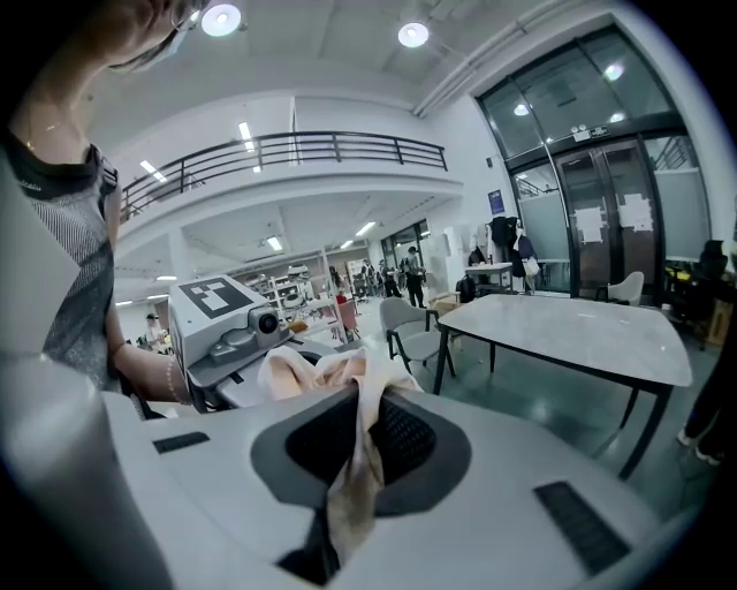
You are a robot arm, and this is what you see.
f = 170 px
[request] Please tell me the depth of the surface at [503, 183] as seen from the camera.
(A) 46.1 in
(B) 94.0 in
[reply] B
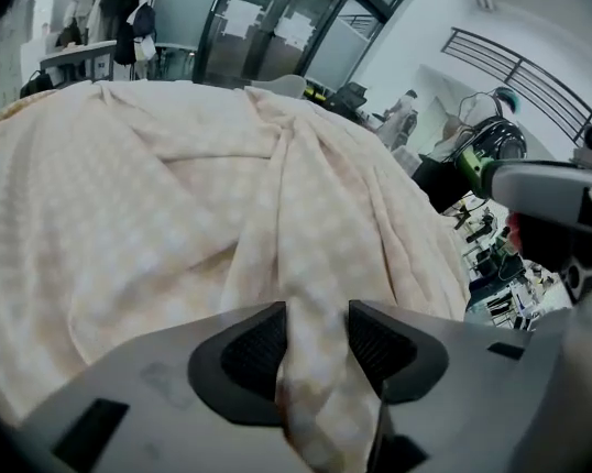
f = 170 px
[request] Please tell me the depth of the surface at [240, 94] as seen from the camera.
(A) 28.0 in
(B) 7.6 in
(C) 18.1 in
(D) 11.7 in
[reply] D
